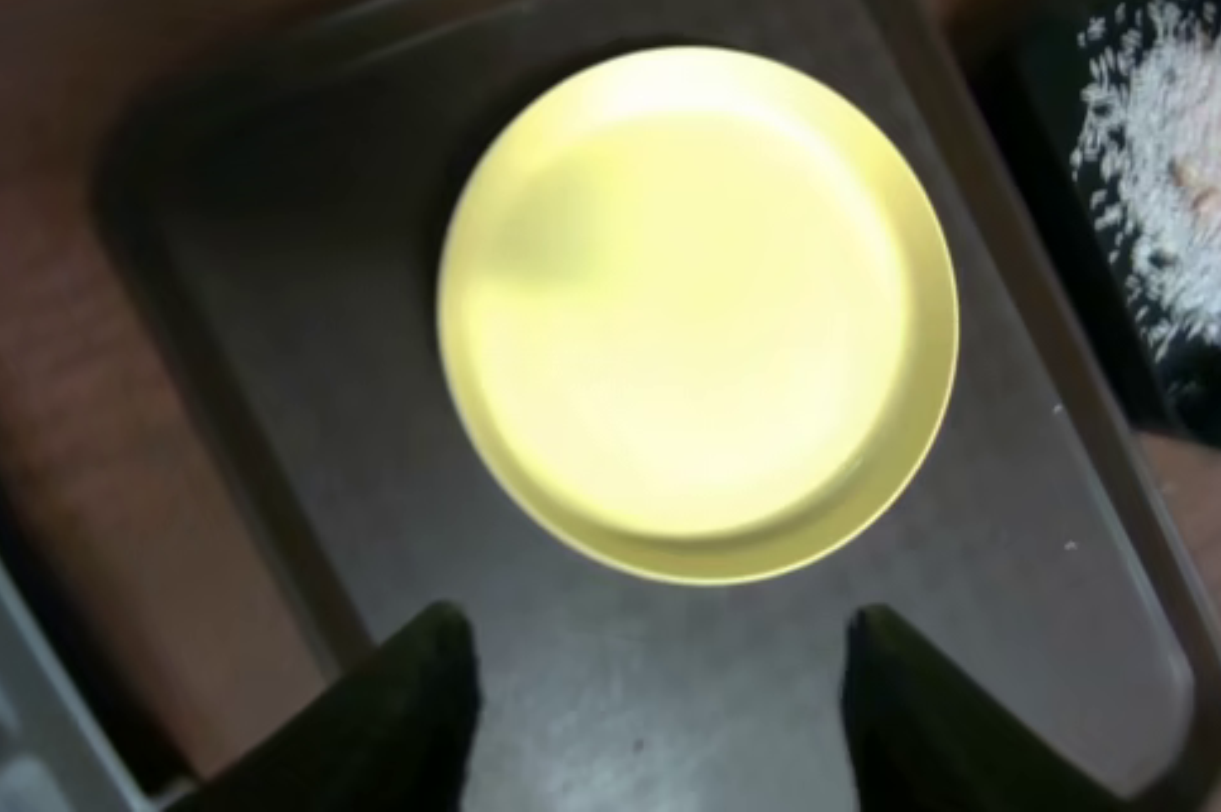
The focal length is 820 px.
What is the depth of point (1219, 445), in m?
0.305
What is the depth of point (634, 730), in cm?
28.6
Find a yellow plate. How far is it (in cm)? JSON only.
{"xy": [697, 303], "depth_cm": 30.3}
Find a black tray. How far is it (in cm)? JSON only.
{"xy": [281, 177], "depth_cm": 27.5}
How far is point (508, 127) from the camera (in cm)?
28.8
